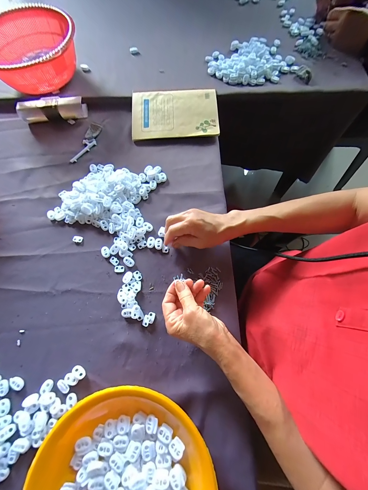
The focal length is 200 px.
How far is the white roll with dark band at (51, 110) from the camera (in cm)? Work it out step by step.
Edge pixels: (16, 112), (87, 106)
Physical span: about 17.4 cm
Apparent span = sqrt((87 - 16)^2 + (112 - 106)^2) = 71 px
Distance from the camera = focal length * physical span / apparent span = 200 * 17.4 / 71 = 49.0 cm
